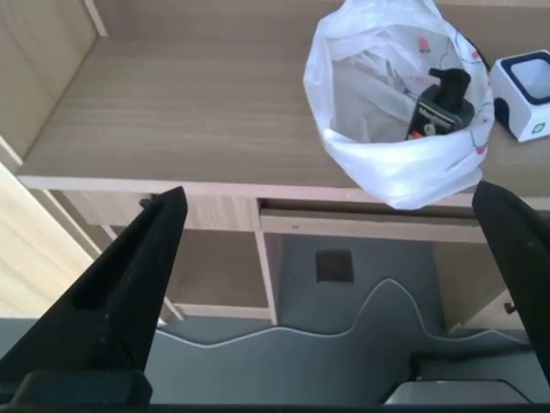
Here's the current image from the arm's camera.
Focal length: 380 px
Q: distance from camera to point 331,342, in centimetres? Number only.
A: 107.7
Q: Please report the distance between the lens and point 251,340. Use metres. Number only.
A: 1.090
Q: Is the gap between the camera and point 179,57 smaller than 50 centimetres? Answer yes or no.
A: No.
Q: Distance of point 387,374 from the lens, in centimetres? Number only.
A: 102.6
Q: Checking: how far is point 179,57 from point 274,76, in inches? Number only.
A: 6.7
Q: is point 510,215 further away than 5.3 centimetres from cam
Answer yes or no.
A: Yes.
